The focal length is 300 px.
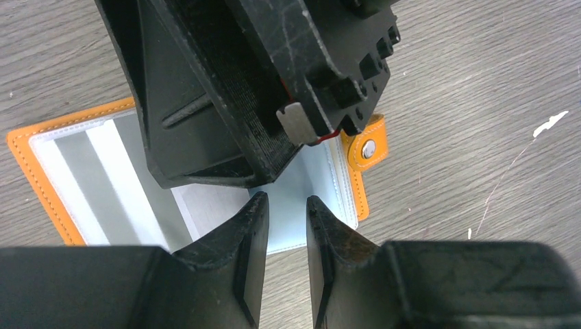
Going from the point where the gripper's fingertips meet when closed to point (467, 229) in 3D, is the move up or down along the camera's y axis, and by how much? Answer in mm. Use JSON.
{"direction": "down", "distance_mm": 26}

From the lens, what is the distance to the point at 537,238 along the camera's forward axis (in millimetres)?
220

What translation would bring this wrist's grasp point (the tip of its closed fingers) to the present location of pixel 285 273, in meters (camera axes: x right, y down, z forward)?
(-0.001, 0.048, 0.034)

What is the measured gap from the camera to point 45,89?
0.135 meters

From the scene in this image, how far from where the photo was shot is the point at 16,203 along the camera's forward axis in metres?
0.144

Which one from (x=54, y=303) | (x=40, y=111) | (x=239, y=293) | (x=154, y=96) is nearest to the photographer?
(x=54, y=303)

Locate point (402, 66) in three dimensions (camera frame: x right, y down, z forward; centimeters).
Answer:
(6.3, -5.6, 16.7)

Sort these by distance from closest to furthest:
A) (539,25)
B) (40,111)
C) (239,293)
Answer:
(239,293)
(40,111)
(539,25)

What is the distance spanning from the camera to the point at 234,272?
69mm

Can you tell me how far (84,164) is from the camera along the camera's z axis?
0.145 m

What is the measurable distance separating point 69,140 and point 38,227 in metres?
0.049

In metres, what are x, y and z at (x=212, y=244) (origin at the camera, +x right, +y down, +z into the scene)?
(-0.022, 0.022, 0.084)

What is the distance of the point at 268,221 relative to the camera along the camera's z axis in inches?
6.31

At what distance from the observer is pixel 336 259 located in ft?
0.224

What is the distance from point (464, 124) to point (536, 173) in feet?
0.239

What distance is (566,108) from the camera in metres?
0.197

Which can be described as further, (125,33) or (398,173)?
(398,173)

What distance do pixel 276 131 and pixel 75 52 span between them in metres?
0.118

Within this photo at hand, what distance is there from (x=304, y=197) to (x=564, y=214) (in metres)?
0.203

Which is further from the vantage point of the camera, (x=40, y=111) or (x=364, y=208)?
(x=364, y=208)

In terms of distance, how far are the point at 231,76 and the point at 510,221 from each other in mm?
231

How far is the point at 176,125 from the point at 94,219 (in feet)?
0.304

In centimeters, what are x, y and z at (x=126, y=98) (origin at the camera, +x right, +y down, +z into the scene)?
(-7.9, -3.3, 14.1)

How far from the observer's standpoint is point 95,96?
0.140 metres

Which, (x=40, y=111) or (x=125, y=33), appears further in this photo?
(x=40, y=111)

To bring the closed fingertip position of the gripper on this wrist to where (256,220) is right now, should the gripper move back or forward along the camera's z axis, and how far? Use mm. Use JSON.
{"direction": "back", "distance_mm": 40}

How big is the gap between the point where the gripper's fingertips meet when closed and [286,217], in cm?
2.6
